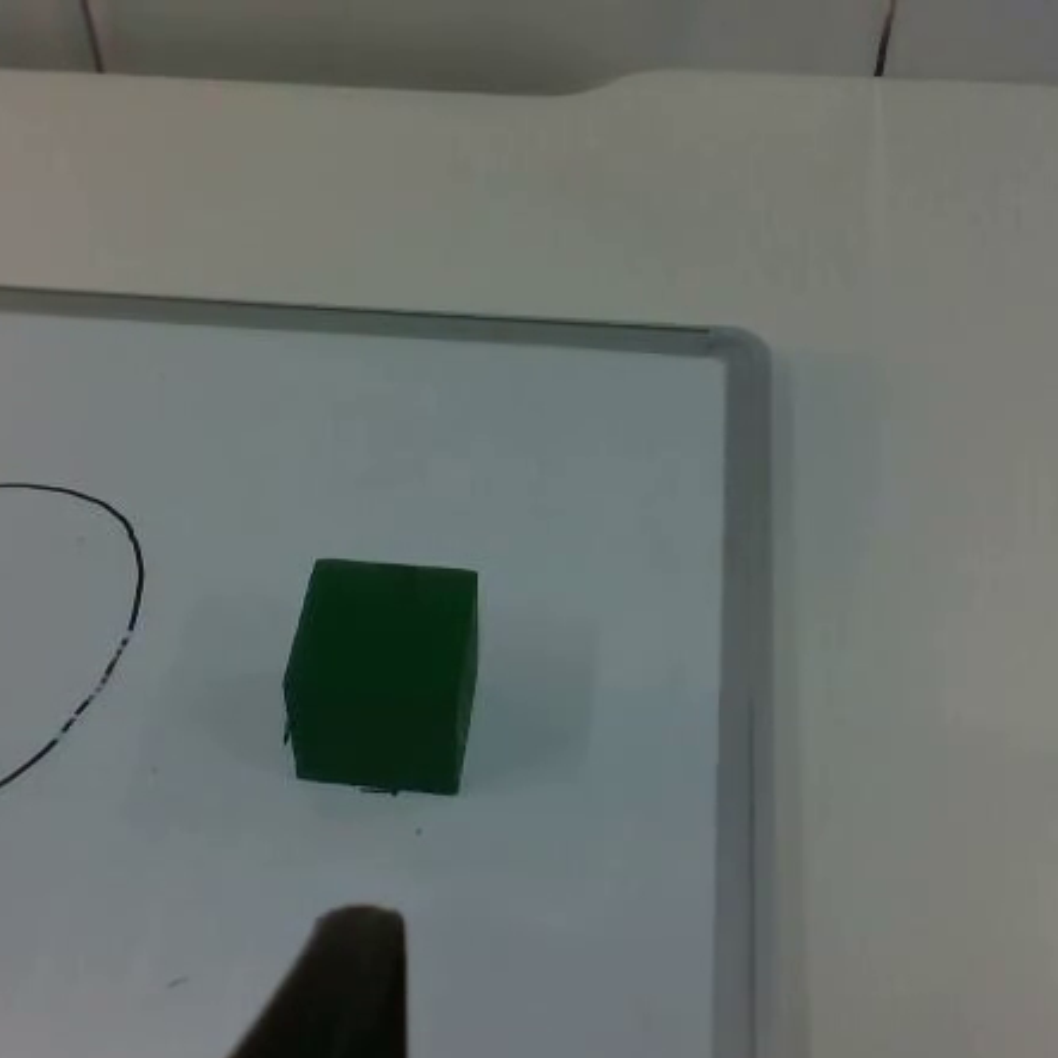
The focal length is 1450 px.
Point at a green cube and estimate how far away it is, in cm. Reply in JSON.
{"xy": [383, 655], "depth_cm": 39.9}
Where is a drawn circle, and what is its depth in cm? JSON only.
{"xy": [80, 500], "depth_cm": 51.9}
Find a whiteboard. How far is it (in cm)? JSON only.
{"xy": [32, 966], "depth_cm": 39.6}
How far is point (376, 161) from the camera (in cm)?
66.4
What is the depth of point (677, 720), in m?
0.44
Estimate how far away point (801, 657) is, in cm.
46.0
